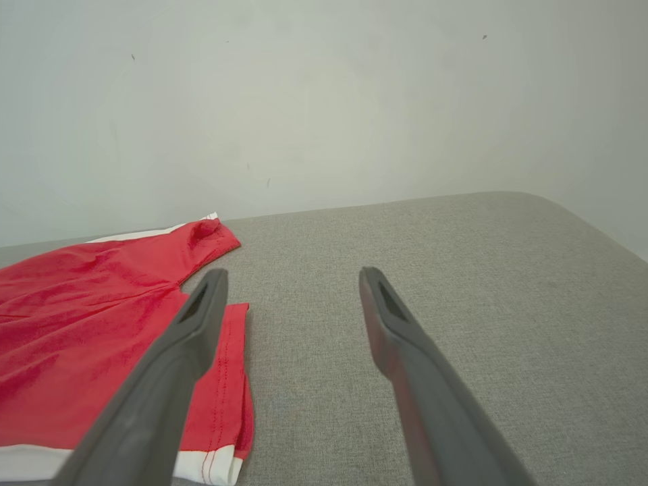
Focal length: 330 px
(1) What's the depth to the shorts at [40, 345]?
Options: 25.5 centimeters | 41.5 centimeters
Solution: 25.5 centimeters
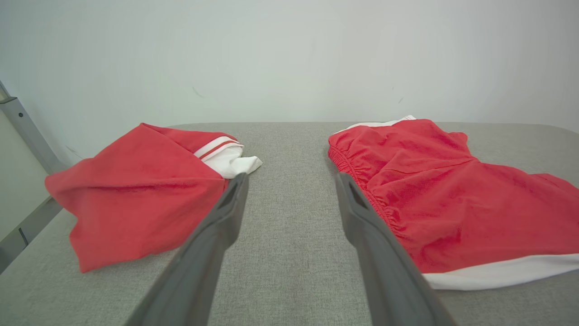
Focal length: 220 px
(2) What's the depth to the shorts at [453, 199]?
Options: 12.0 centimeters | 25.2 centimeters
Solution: 25.2 centimeters
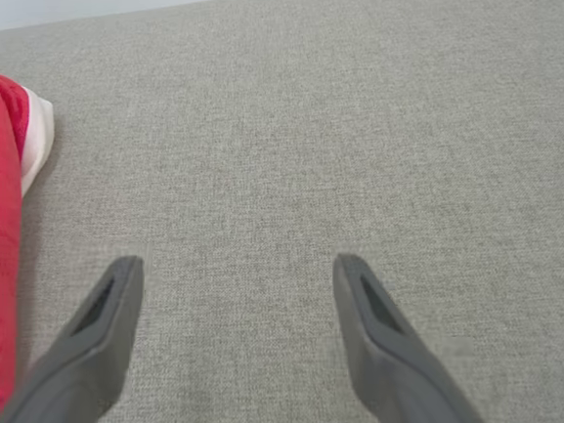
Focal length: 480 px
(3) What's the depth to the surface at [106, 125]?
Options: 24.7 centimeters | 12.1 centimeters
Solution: 24.7 centimeters
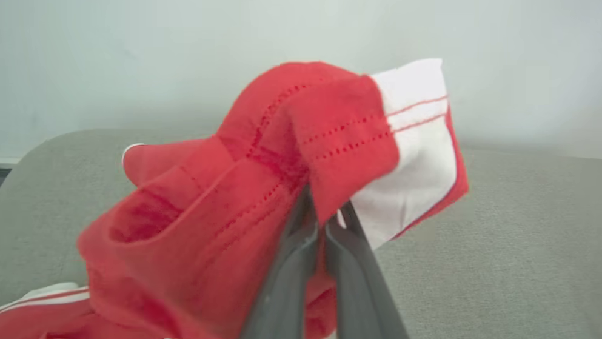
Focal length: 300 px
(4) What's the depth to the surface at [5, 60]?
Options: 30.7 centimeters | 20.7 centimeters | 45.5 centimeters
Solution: 45.5 centimeters
